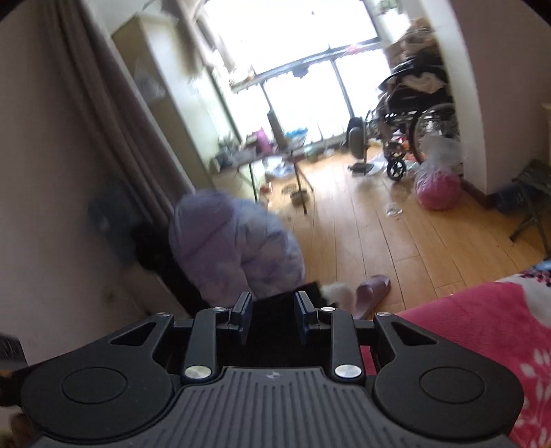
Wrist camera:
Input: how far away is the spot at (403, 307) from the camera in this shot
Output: 78.1 cm
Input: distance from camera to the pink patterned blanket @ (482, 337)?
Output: 17.3 cm
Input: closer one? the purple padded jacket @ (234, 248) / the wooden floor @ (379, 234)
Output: the purple padded jacket
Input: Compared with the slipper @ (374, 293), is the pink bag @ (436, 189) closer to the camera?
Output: no
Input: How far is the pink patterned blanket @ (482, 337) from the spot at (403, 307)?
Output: 67.0 cm
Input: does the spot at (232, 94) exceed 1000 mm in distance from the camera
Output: yes
